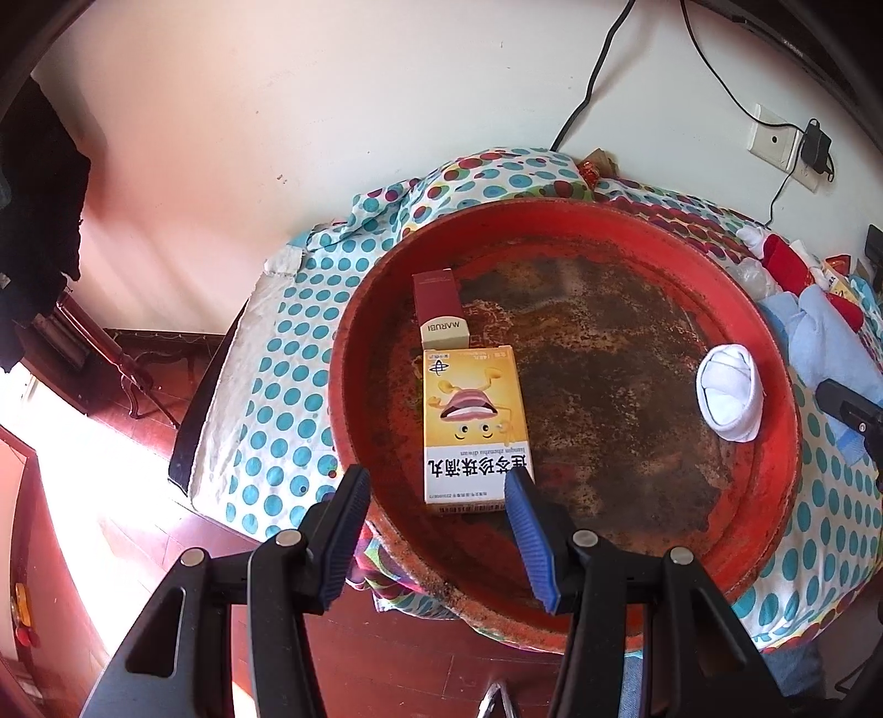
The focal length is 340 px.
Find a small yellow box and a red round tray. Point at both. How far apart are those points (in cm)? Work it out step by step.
Small yellow box: pixel (473, 410), depth ≈ 16.6 cm
Red round tray: pixel (608, 310), depth ≈ 23.2 cm
Offset in the image plane ≈ 13.3 cm
Depth offset = 23.2 − 16.6 = 6.6 cm
Total distance = √(offset in the image plane² + depth offset²) = √(13.3² + 6.6²) = 14.8 cm
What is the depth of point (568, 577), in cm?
6.6
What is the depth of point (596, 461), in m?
0.17
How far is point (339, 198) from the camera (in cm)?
49.5
